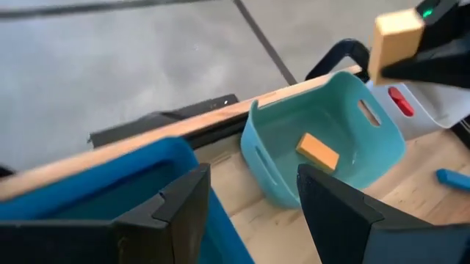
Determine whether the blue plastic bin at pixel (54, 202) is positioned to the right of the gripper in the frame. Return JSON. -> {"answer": false}
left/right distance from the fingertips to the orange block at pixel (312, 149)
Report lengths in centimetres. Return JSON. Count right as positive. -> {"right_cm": 9.9}
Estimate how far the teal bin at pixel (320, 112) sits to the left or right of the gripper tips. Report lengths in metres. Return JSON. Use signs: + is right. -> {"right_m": 0.129}
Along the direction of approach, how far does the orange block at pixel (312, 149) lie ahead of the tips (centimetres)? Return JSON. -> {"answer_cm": 22.1}
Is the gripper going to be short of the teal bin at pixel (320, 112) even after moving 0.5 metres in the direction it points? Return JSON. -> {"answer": false}
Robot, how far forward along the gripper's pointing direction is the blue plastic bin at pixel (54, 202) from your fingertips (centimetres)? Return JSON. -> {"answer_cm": 8.8}
